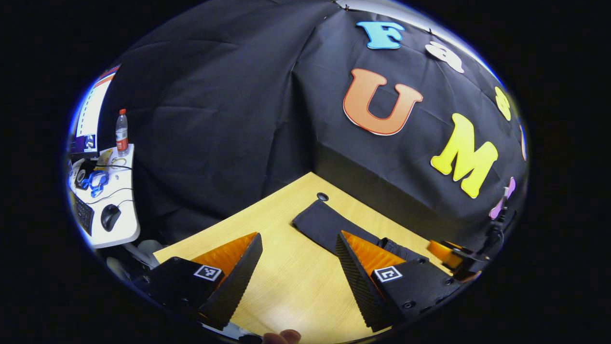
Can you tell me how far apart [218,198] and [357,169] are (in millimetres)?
701

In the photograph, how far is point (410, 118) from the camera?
18.26 inches

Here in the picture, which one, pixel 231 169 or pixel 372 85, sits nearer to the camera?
pixel 372 85

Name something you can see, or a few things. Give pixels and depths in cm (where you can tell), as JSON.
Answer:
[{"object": "table", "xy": [322, 196], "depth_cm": 59.5}, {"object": "white side desk", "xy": [124, 229]}, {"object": "jeans", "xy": [319, 222], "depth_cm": 44.1}, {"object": "mouse", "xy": [110, 216]}, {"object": "bottle", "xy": [121, 132]}]

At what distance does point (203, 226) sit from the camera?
0.726 m

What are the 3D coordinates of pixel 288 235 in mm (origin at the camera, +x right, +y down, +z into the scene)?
(-44, 184, 365)

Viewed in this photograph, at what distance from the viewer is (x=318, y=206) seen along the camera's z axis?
51.3cm

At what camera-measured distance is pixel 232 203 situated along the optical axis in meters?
0.764

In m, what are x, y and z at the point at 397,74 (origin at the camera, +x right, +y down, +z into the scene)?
(0.378, -0.457, 0.423)

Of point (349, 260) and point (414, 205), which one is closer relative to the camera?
point (349, 260)

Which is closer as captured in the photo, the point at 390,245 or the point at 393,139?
the point at 390,245

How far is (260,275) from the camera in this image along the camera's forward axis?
23.3 centimetres

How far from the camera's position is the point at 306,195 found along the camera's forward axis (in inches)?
22.00

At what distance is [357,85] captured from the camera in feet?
1.707

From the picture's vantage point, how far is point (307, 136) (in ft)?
2.330

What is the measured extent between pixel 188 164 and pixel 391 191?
89.2 centimetres

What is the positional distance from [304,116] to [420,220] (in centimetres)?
76.3

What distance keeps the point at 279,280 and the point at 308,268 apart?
0.266 feet
